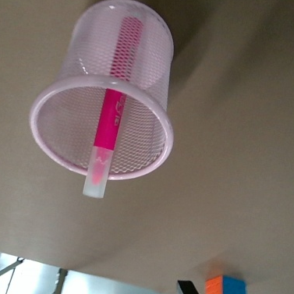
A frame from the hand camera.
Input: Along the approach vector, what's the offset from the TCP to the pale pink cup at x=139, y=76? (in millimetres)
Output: I'd say 10 mm.
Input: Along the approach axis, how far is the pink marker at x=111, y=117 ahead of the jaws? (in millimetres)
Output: That'd be 52 mm.
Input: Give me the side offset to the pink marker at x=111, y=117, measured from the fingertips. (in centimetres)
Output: 1.3 cm right or so.
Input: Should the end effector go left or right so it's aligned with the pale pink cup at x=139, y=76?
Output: Right, judging by the image.
